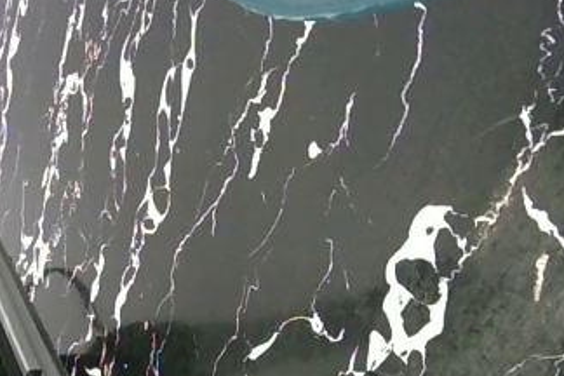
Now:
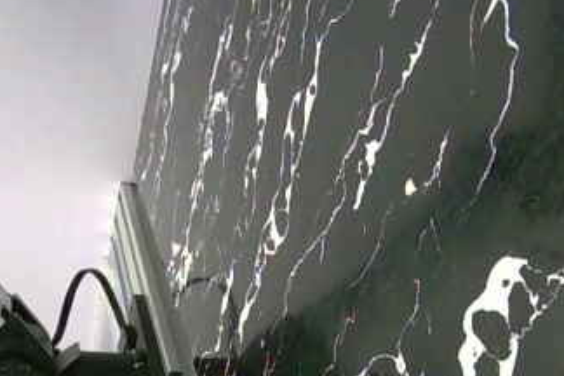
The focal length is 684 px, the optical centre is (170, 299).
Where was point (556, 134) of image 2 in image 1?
[473, 86]
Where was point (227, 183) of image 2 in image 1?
[88, 167]
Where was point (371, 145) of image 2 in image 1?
[265, 113]
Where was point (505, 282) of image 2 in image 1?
[429, 230]
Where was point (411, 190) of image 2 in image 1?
[316, 153]
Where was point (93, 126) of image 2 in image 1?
out of view
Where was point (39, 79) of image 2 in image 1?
out of view
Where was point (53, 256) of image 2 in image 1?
out of view
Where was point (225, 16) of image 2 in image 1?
out of view
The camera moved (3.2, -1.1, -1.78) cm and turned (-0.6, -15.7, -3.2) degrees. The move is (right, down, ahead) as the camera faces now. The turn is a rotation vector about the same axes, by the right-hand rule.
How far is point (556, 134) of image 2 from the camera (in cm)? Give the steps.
Match in image 1: (473, 86)
Lens distortion: small
With the camera's turn undone = (473, 86) rotated by (0.6, 15.7, 3.2) degrees = (753, 63)
Parallax in x = 753 − 556 = 197 px
Pixels from centre = 753 − 170 = 583 px
Depth = (focal length × move right − pixels from centre × move ahead) ÷ parallax = (684 × 3.2 − 583 × (-1.78)) ÷ 197 = (2188.8 − (-1037.74)) ÷ 197 = 3226.54 ÷ 197 = 16.4 cm
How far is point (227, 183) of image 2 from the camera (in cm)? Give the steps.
Match in image 1: (88, 167)
Lens distortion: small
With the camera's turn undone = (88, 167) rotated by (0.6, 15.7, 3.2) degrees = (284, 160)
Parallax in x = 284 − 227 = 57 px
Pixels from centre = 284 − 170 = 114 px
Depth = (focal length × move right − pixels from centre × move ahead) ÷ parallax = (684 × 3.2 − 114 × (-1.78)) ÷ 57 = (2188.8 − (-202.92)) ÷ 57 = 2391.72 ÷ 57 = 42.0 cm
